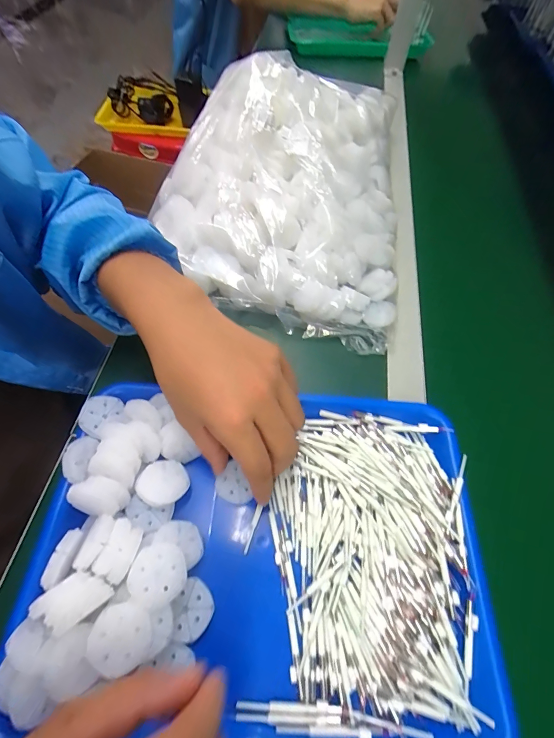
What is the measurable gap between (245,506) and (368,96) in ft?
1.893

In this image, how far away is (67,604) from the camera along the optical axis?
22.3 cm

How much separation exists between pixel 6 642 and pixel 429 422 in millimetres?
349

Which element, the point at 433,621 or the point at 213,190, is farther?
the point at 213,190

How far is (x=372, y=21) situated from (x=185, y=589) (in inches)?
42.11

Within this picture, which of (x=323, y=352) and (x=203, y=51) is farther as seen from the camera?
(x=203, y=51)

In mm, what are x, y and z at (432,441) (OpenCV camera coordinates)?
(144, 68, 320)

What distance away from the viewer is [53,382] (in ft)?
1.051

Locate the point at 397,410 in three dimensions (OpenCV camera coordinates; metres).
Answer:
(0.113, 0.039, 0.325)

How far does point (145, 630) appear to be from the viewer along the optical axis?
22.9 centimetres

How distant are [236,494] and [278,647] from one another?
111 mm

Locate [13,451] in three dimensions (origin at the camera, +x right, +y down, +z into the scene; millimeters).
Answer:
(-229, 71, 299)

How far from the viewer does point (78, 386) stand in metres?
0.353

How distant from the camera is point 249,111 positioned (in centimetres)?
44.2

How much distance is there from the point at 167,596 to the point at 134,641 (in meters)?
0.030

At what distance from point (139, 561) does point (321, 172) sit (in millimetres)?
441

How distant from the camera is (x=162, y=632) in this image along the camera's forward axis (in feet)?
0.760

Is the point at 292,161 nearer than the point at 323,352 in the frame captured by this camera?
No

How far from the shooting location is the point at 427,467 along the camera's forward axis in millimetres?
301

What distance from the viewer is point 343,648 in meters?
0.244

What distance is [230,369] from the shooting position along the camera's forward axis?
0.240m

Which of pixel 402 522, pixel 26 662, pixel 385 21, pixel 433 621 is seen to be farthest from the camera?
pixel 385 21

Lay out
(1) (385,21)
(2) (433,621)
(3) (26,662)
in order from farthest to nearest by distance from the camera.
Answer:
(1) (385,21)
(2) (433,621)
(3) (26,662)
